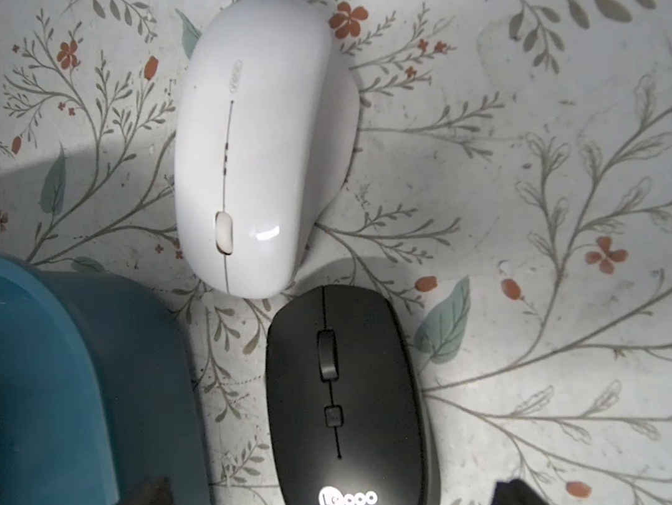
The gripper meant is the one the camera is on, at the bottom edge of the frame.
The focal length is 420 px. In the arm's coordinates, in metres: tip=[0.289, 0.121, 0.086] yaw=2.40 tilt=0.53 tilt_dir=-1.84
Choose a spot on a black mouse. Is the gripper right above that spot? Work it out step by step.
Black mouse: pixel (351, 439)
Where the gripper would land: (375, 420)
Error right in the picture ≈ -0.008 m
Error up in the picture ≈ -0.006 m
Picture right, in the arm's axes = (cos(yaw), sin(yaw)) = (cos(2.40), sin(2.40)) = (-0.737, 0.675)
Picture up, in the arm's axes = (-sin(yaw), cos(yaw)) = (-0.675, -0.737)
Move = error right × picture right + error up × picture up = -0.008 × (-0.737, 0.675) + (-0.006) × (-0.675, -0.737) = (0.010, -0.001) m
New position = tip + move = (0.289, 0.121) + (0.010, -0.001) = (0.299, 0.120) m
Length of the move = √(0.010² + (-0.001)²) = 0.010 m
Lined up (within 0.02 m)? 0.010 < 0.02, so yes
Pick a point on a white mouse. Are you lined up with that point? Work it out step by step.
White mouse: pixel (268, 106)
Where the gripper would land: (375, 420)
Error right in the picture ≈ -0.037 m
Error up in the picture ≈ 0.101 m
Picture right, in the arm's axes = (cos(yaw), sin(yaw)) = (cos(2.40), sin(2.40)) = (-0.737, 0.675)
Picture up, in the arm's axes = (-sin(yaw), cos(yaw)) = (-0.675, -0.737)
Move = error right × picture right + error up × picture up = -0.037 × (-0.737, 0.675) + 0.101 × (-0.675, -0.737) = (-0.041, -0.099) m
New position = tip + move = (0.289, 0.121) + (-0.041, -0.099) = (0.248, 0.022) m
Length of the move = √((-0.041)² + (-0.099)²) = 0.107 m
Lined up (within 0.02 m)? 0.107 ≥ 0.02, so no
